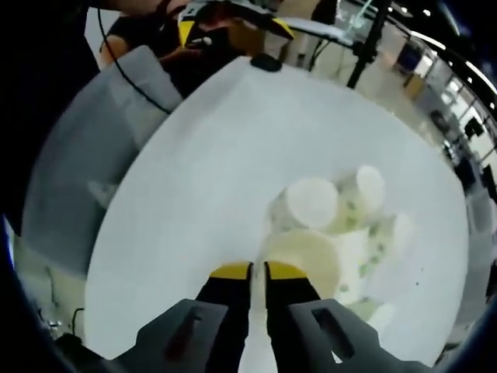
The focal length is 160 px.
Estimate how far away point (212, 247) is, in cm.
19.4
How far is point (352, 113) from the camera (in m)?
0.334
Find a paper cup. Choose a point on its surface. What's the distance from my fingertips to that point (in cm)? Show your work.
Where the fingertips would meet: at (271, 257), depth ≈ 12.8 cm
Paper cup: at (306, 205), depth ≈ 13.8 cm
Forward = object depth − fingertip depth = 13.8 − 12.8 = 1.0 cm
Right of the fingertips ≈ 3.1 cm
Down from the fingertips ≈ -4.2 cm
Straight-line distance = √(forward² + right² + down²) = √(1.0² + 3.1² + (-4.2)²) = 5.3 cm
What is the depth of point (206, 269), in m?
0.182
